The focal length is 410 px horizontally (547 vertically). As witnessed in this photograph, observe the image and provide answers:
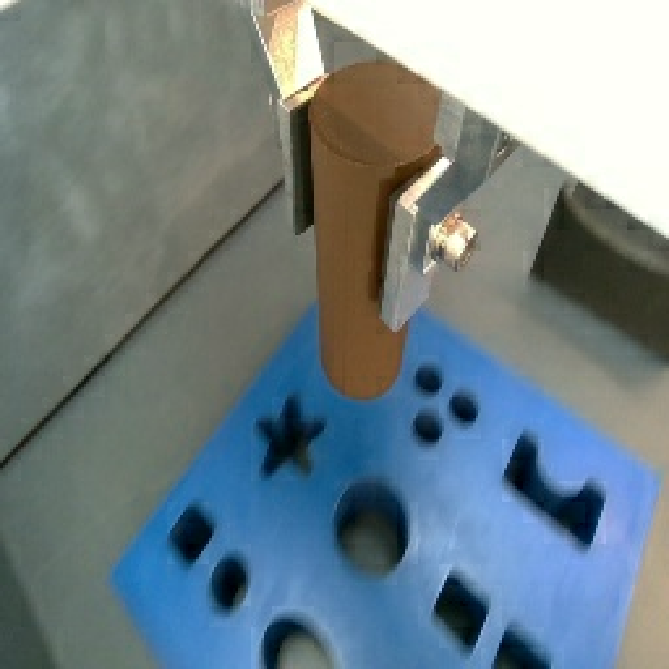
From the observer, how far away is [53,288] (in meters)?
0.337

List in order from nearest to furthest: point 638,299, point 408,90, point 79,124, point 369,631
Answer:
point 408,90 → point 369,631 → point 638,299 → point 79,124

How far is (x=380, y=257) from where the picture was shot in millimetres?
142

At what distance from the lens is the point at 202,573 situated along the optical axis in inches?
9.03

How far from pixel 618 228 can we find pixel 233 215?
368 millimetres

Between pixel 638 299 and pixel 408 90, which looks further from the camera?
pixel 638 299

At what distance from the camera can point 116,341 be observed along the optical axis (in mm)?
363

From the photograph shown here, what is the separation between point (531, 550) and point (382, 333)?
0.450 ft

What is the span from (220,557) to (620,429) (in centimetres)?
29.0

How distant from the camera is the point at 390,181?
4.81 inches

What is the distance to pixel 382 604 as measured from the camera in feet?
0.707

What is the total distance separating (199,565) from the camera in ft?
0.758

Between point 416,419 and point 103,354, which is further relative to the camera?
point 103,354

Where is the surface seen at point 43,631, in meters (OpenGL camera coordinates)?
(-0.187, -0.145, -0.267)

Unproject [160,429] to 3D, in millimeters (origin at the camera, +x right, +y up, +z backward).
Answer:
(-133, -56, -328)

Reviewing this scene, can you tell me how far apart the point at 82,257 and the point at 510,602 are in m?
0.369

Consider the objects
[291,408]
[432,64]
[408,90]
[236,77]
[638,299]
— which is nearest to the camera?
[432,64]

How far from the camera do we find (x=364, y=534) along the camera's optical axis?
27.6 cm

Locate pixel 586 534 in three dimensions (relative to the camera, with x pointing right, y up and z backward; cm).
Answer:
(15.0, -8.5, -23.3)

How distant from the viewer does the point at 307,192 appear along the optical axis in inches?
6.14

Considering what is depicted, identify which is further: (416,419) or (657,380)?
(657,380)

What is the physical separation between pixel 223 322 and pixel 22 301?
159 millimetres

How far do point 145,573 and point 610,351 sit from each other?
1.186ft
